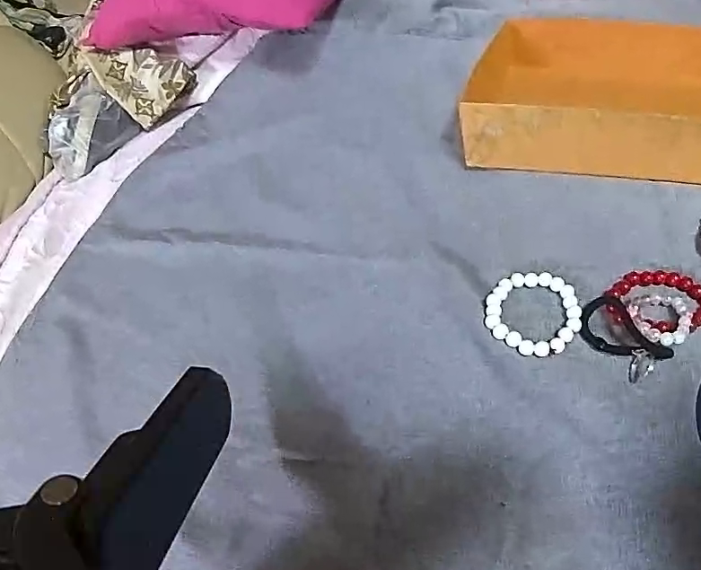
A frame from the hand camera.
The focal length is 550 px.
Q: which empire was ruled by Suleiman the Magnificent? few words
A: The Ottoman Empire
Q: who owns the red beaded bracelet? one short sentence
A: I can't tell who owns it from a photo.
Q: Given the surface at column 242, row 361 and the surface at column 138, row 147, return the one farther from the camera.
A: Of the surface at column 242, row 361 and the surface at column 138, row 147, the more remote from the camera is the surface at column 138, row 147.
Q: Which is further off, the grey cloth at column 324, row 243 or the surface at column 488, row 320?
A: Comparing the grey cloth at column 324, row 243 with the surface at column 488, row 320, the object at greater depth is the grey cloth at column 324, row 243.
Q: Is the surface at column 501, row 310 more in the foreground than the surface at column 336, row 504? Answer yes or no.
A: No.
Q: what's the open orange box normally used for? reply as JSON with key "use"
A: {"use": "holding or storing small items"}
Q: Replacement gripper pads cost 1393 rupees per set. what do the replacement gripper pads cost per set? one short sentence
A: They cost 1393 rupees per set.
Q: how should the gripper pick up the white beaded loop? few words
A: Pinch one side gently, don't yank
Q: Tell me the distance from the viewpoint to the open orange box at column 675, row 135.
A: The range from the camera to the open orange box at column 675, row 135 is 35 cm.
